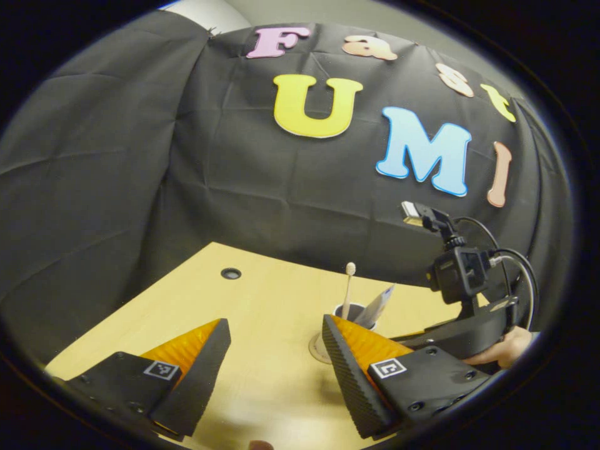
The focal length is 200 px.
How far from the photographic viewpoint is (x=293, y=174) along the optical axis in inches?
27.77

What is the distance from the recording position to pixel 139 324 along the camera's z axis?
0.869 feet

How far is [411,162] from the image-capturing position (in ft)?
2.072

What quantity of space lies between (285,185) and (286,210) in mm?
104

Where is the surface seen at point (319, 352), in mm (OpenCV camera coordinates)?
(49, 280, 316)

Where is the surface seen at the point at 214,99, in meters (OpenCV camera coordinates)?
(-0.341, -0.621, 0.636)

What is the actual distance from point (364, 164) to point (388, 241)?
347mm

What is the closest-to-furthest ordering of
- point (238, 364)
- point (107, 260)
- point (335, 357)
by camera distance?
point (335, 357), point (238, 364), point (107, 260)

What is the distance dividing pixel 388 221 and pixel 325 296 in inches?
15.96

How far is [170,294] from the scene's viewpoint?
38.9 centimetres

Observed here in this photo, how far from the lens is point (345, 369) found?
0.236 feet

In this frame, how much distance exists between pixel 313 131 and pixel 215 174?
0.426 m

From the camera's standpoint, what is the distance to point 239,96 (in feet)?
2.079

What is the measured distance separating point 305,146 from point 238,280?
55.9cm

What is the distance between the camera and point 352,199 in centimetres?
70.9

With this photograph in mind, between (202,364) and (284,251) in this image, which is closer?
(202,364)

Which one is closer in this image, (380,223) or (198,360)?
(198,360)

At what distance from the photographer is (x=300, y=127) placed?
65.4cm

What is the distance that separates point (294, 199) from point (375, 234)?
0.350 metres

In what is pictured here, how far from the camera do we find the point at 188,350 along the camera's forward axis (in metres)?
0.075

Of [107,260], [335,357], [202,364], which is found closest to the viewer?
[202,364]

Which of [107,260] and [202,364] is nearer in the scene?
[202,364]

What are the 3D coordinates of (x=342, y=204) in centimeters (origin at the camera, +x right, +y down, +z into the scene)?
(15.8, -8.4, 71.9)
